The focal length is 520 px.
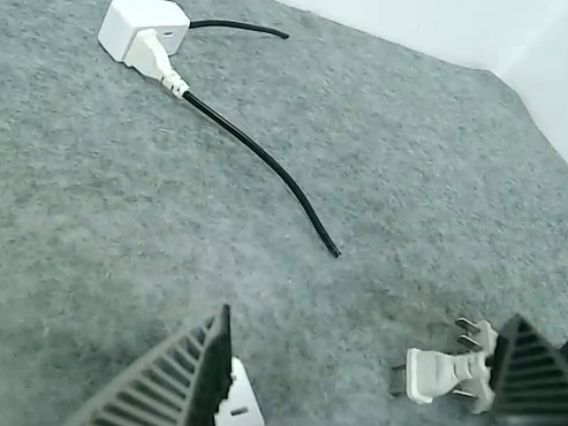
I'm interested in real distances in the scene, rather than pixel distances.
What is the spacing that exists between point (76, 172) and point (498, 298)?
0.921 ft

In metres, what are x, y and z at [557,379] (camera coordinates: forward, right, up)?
(0.097, 0.051, -0.031)

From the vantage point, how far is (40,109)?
25.0cm

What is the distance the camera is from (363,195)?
0.351 metres

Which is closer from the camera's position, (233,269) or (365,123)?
(233,269)

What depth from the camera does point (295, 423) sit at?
209mm

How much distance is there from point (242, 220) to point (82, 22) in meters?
0.157

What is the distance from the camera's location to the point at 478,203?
44.3cm

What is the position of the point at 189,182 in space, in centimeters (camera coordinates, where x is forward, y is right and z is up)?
(27.0, -4.9, 1.6)

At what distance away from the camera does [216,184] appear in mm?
280

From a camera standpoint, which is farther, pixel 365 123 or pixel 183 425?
pixel 365 123

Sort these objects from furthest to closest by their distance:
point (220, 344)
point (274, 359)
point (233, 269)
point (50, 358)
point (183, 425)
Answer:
point (233, 269) → point (274, 359) → point (50, 358) → point (220, 344) → point (183, 425)

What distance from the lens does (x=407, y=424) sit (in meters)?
0.240

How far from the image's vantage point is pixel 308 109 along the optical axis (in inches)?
15.29

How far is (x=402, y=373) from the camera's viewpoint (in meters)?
0.260

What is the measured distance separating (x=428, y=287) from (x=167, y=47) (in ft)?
0.714

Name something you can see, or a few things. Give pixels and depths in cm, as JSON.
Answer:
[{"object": "small white block", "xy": [235, 411], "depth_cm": 17.8}, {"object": "white socket", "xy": [137, 25], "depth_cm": 28.9}, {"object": "loose white two-prong plug", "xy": [442, 372], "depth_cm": 24.4}]

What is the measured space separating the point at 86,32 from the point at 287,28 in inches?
8.04
